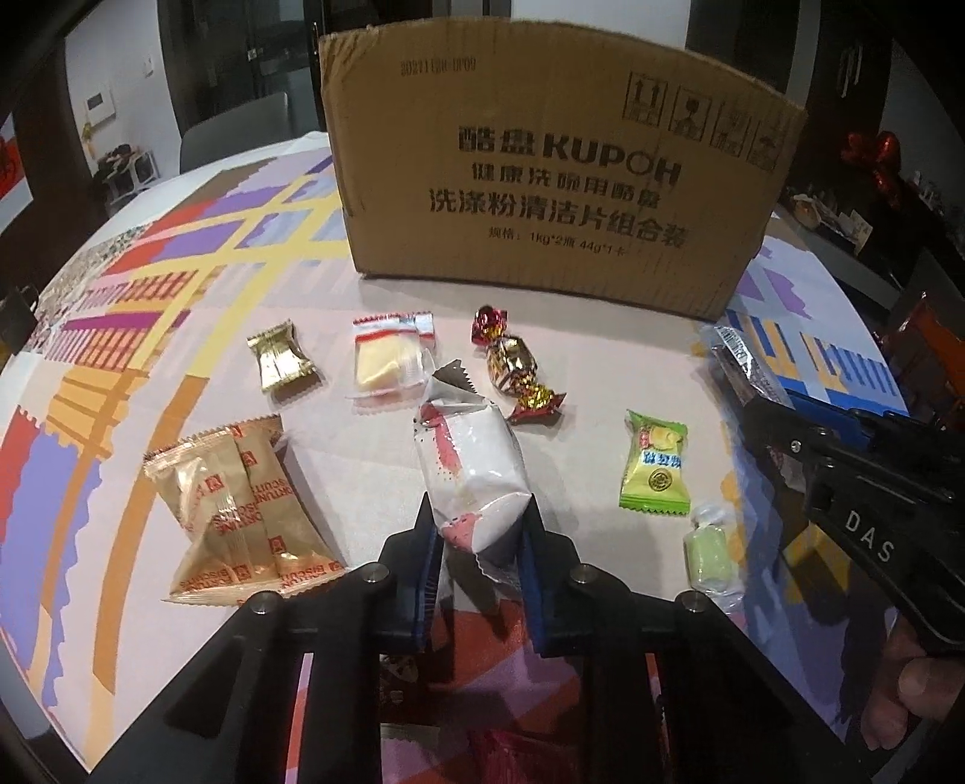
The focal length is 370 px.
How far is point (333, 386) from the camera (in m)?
0.169
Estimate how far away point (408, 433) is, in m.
0.155
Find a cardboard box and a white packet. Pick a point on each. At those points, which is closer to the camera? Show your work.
Cardboard box: pixel (500, 151), depth ~ 13.7 cm
White packet: pixel (470, 458), depth ~ 9.4 cm
Compare the depths: 9.4 < 13.7
Closer: white packet
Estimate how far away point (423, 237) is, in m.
0.184
